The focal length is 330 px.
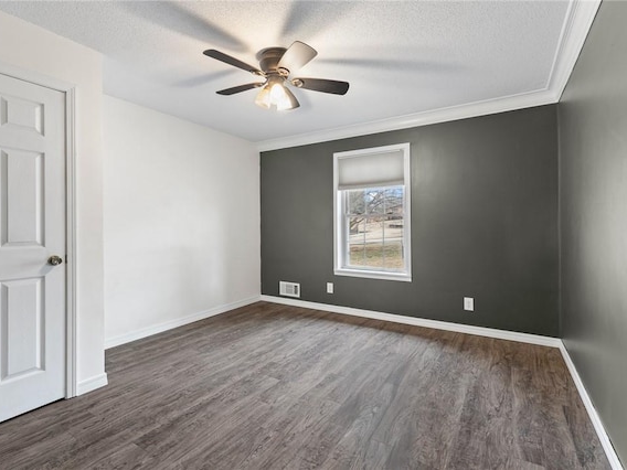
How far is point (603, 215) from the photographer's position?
74.2 inches

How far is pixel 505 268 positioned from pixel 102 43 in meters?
4.09

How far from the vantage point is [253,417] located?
208 cm

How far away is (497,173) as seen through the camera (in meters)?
3.53

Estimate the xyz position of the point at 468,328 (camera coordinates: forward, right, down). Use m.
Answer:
(3.71, 1.71, 1.03)

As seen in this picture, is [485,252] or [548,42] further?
[485,252]

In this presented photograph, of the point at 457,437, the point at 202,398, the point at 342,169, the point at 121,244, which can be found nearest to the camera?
the point at 457,437

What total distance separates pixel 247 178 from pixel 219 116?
125 centimetres

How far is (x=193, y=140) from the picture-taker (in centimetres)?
410

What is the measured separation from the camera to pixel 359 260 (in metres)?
4.52

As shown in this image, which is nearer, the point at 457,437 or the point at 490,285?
the point at 457,437

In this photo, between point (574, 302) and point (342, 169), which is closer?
point (574, 302)

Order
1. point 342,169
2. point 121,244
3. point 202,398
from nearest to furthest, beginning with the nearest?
point 202,398 < point 121,244 < point 342,169

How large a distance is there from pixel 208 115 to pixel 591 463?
4224 mm

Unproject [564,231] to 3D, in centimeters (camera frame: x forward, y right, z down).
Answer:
(300, 222, -3)

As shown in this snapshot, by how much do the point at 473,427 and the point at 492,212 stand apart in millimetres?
2293

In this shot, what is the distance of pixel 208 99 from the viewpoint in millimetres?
3351

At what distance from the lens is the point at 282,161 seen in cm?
497

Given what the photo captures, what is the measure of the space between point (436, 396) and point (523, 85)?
2.83 m

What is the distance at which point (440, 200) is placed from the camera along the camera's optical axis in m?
3.84

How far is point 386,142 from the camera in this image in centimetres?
416

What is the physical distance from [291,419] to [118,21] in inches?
109

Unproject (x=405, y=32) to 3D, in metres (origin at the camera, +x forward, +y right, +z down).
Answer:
(2.22, 0.61, -1.35)
